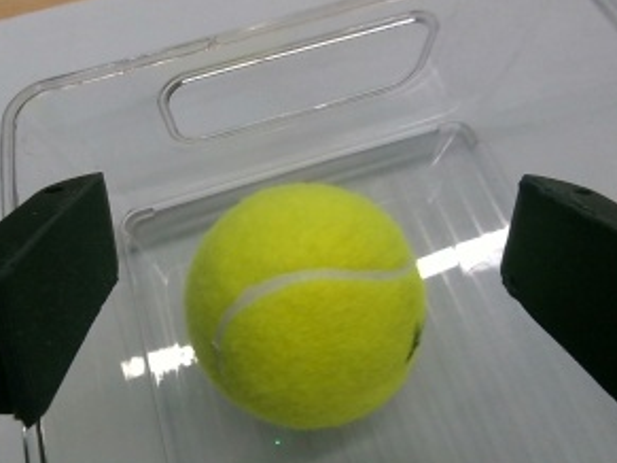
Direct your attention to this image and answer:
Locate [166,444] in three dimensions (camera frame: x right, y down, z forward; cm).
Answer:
(-4.5, 6.8, 14.3)

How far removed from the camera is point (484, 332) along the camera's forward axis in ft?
0.536

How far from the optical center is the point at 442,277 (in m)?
0.171

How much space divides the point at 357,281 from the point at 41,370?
64 millimetres

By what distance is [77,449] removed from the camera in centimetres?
14.1

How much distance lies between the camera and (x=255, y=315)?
10.2cm

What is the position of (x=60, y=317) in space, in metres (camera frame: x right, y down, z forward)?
(-0.042, 0.014, 0.074)

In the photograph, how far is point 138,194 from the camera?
179 millimetres

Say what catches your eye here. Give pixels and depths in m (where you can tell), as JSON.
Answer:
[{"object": "clear plastic tray", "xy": [297, 79]}, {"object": "yellow tennis ball", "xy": [304, 302], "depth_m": 0.101}]

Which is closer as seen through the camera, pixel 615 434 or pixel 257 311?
pixel 257 311

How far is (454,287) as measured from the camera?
0.555 feet

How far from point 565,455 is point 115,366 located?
149 millimetres

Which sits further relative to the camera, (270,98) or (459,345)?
(270,98)

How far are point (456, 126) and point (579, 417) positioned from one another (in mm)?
116

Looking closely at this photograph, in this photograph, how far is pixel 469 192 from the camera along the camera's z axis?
0.606 ft

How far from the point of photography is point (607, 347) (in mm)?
76

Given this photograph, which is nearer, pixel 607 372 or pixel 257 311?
pixel 607 372

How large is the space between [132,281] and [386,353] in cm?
10.0
